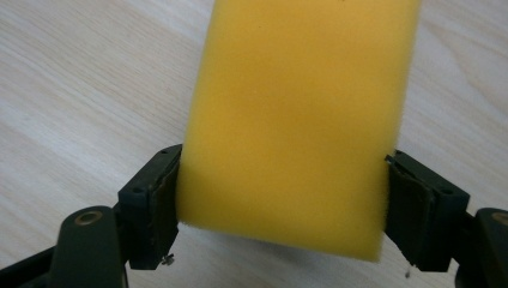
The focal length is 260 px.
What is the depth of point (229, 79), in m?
0.088
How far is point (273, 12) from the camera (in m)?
0.090
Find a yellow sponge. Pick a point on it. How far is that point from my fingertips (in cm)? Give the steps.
Where the fingertips would meet: pixel (274, 159), depth ~ 11.2 cm
Yellow sponge: pixel (297, 107), depth ~ 8.7 cm
Ahead = object depth - fingertip depth = 8.7 - 11.2 = -2.5 cm
Right of the fingertips ~ 0.6 cm
Down from the fingertips ~ -1.9 cm
Total distance = sqrt(ahead**2 + right**2 + down**2) = sqrt((-2.5)**2 + 0.6**2 + (-1.9)**2) = 3.2 cm
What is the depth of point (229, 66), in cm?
8.8
